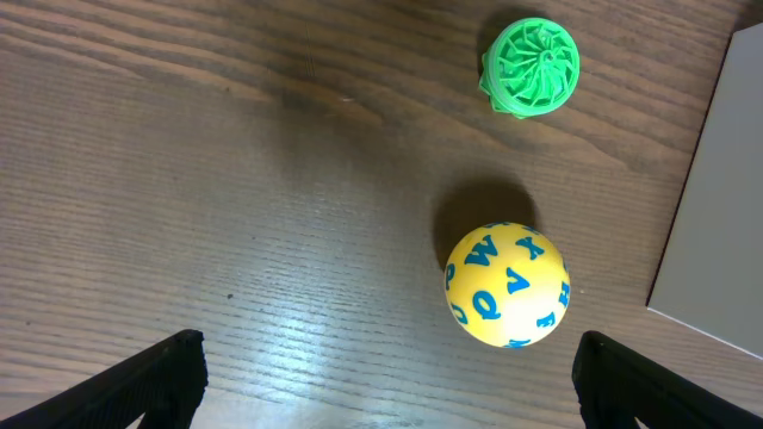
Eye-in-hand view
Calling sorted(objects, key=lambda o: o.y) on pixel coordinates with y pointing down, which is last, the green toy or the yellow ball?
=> The yellow ball.
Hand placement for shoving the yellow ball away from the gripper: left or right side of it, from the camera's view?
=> Left.
